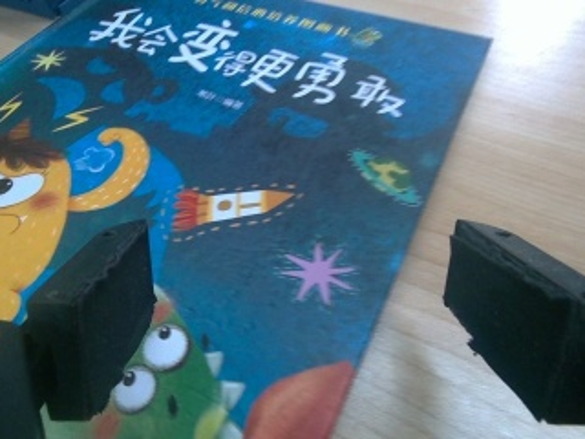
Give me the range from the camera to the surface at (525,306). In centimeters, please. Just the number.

7.4

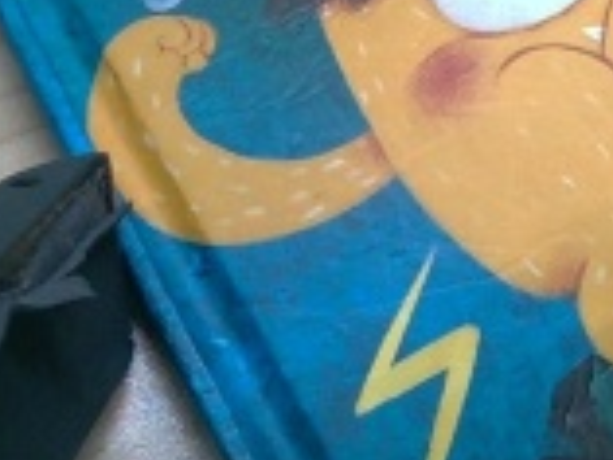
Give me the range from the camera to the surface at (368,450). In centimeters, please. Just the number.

8.2

